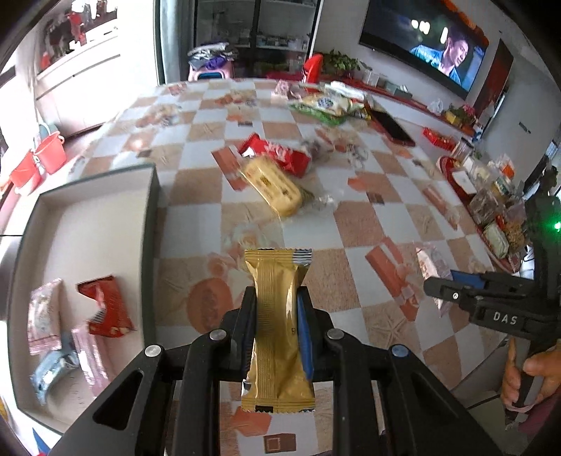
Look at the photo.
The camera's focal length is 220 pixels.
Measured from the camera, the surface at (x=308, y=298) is 0.11m away.
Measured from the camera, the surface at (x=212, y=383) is 0.06m away.
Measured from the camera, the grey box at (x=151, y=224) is 0.19m away.
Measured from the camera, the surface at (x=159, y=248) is 0.19m away.
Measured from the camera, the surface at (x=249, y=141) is 0.28m away.
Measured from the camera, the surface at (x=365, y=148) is 0.34m away.
